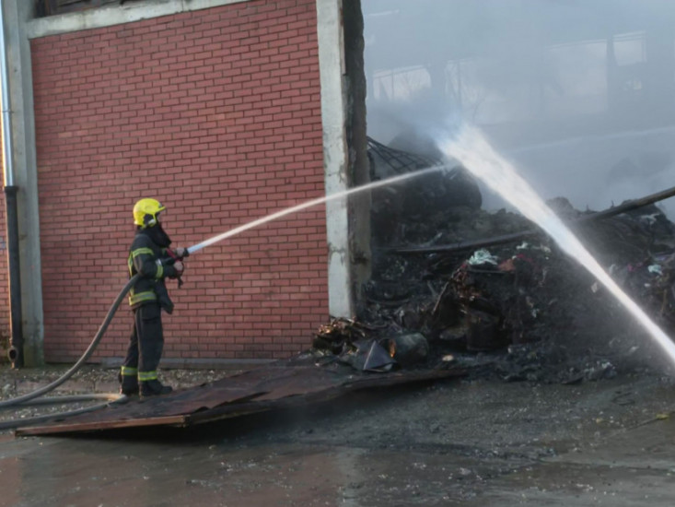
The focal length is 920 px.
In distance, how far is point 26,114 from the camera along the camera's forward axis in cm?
1046

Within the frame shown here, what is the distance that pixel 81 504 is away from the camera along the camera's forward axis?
4.75m

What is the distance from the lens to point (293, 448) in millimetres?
5927

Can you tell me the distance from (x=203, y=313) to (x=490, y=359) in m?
3.26

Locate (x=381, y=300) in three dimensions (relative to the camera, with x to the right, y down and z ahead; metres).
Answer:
(0.43, 0.45, 8.90)

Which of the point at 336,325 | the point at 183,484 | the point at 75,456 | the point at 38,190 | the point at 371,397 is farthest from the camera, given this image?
the point at 38,190

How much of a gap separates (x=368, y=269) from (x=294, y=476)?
4097 mm

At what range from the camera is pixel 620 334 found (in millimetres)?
7643

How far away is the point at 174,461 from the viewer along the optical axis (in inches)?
225

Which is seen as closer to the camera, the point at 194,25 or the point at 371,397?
the point at 371,397

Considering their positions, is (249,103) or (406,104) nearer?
(249,103)

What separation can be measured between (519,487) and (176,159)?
618 cm

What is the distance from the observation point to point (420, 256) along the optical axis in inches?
367

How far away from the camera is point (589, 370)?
729 centimetres

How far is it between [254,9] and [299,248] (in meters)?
2.46

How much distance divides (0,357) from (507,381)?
6.33 meters

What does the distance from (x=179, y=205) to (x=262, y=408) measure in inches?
156

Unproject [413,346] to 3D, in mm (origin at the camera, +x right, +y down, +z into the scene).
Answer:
(637, 781, 7782)

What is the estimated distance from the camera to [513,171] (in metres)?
11.3

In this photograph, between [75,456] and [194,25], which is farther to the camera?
[194,25]

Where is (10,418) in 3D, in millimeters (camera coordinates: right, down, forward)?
(-2785, 1400, 7817)

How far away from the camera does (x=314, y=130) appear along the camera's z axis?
9029 mm

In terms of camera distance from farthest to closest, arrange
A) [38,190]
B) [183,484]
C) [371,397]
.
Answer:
[38,190] → [371,397] → [183,484]
